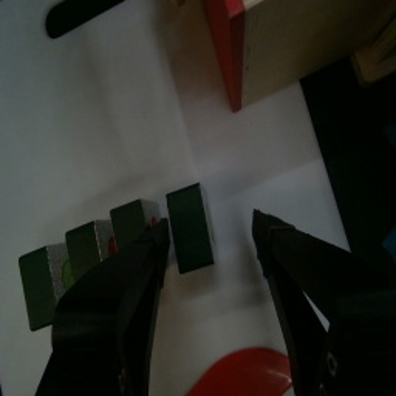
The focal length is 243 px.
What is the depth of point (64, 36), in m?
0.19
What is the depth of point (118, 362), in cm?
7.1
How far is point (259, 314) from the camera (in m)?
0.17
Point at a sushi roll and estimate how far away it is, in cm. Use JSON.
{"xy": [93, 248], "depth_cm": 13.6}
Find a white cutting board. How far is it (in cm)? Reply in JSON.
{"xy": [93, 139], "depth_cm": 18.7}
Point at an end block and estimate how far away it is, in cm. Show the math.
Position in the image: (189, 229)
Opposite edges: (172, 230), (207, 225)
Size in the image = sqrt((207 - 172)**2 + (230 - 225)**2) = 35 px
True size ~ 1.9 cm
Distance = focal length * true size / size in the image = 243 * 1.9 / 35 = 13.2 cm
